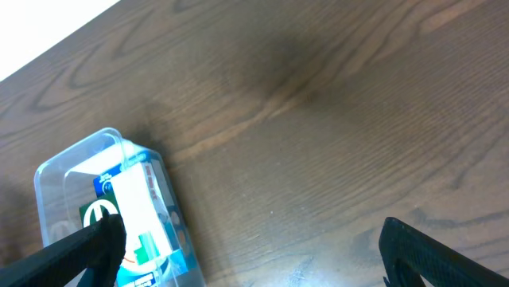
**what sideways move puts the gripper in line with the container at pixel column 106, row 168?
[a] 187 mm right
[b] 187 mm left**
b

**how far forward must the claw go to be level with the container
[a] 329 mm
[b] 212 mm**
b

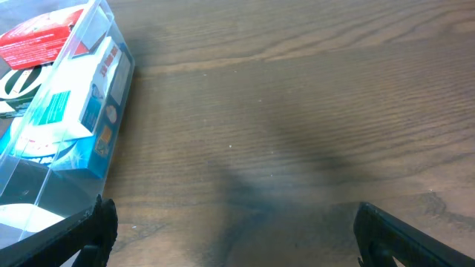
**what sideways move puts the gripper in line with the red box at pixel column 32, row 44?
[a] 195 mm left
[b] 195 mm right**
a

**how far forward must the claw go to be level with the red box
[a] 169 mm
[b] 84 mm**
a

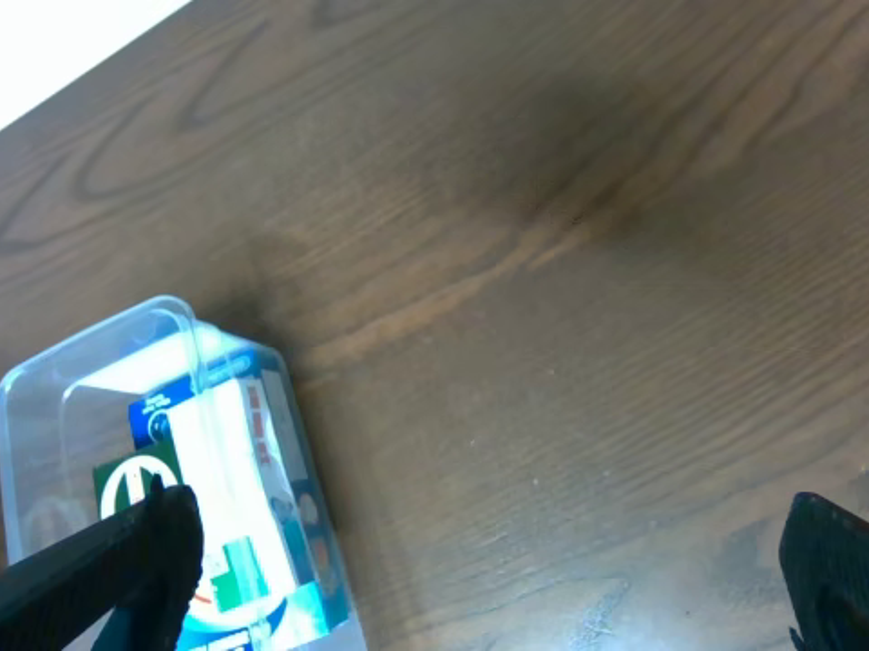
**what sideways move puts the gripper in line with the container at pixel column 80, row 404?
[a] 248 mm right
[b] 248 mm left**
b

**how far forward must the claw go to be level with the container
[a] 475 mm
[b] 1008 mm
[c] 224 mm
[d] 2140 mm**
c

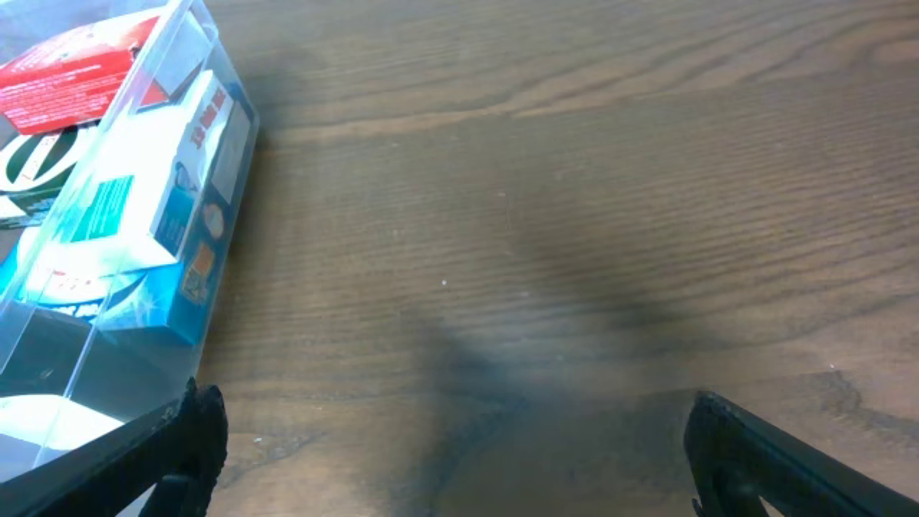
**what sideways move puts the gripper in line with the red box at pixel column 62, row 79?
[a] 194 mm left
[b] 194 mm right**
a

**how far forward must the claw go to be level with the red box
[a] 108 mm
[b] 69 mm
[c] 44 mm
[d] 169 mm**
d

